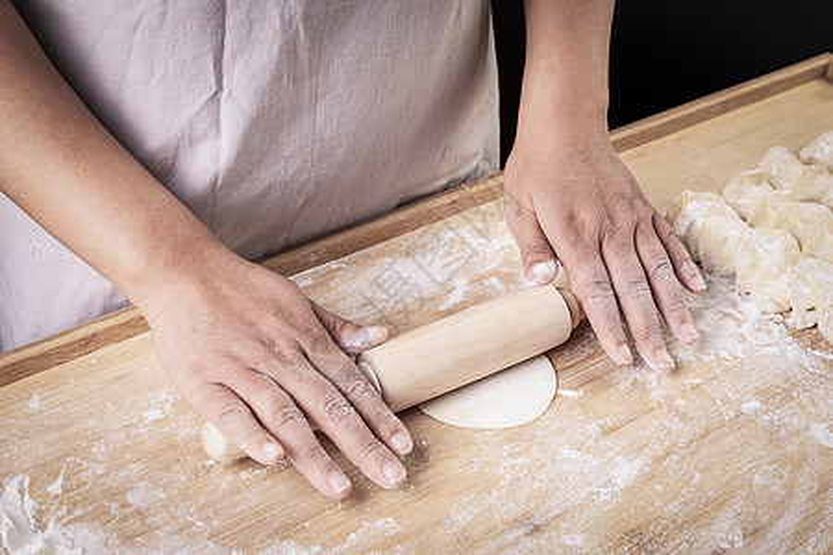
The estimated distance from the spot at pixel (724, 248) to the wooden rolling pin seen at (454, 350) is 19.0 centimeters.
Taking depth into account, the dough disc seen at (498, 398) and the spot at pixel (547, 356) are 4.4 centimeters apart.
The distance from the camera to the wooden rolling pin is 64.0 centimeters.
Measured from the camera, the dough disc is 65.5 centimeters away.
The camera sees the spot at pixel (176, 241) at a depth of 63.9 centimeters.
